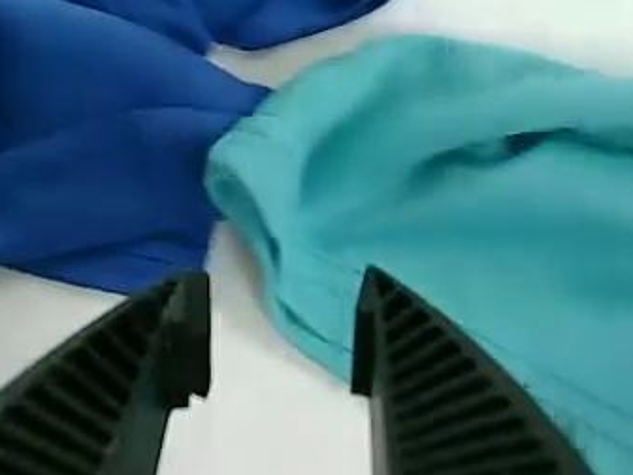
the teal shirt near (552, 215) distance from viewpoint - 208 mm
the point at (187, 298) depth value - 127 mm
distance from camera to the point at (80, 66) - 198 mm
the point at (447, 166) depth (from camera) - 213 mm
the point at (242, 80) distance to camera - 210 mm
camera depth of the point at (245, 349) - 226 mm
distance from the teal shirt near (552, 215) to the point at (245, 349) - 85 mm
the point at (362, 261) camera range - 218 mm
